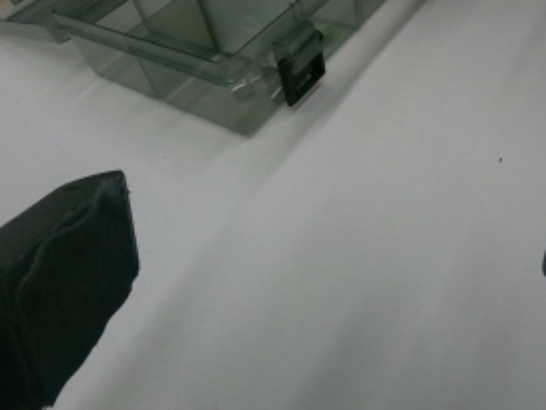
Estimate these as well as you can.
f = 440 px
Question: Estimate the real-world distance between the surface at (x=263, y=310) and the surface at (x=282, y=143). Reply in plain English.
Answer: I get 8.0 cm.

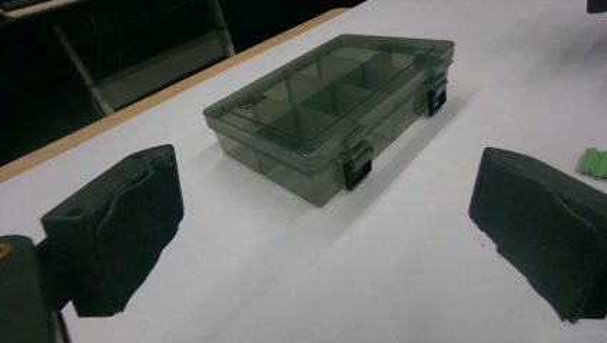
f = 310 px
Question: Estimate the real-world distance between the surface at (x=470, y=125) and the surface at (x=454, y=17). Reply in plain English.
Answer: I get 31.4 cm.

